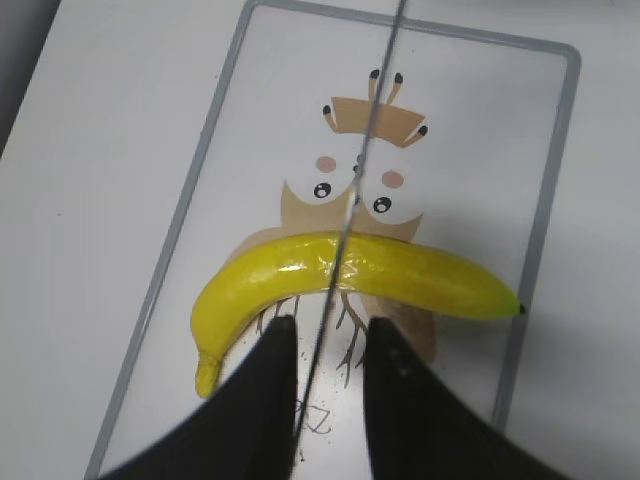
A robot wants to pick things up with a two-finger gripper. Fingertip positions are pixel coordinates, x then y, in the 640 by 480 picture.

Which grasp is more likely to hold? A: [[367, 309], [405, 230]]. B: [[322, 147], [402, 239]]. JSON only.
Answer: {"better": "A", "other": "finger_hits_object"}

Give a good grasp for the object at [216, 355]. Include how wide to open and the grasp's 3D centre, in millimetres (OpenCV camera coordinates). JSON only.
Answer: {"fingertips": [[313, 214], [341, 315]], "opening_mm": 61, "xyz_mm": [3, 22, 286]}

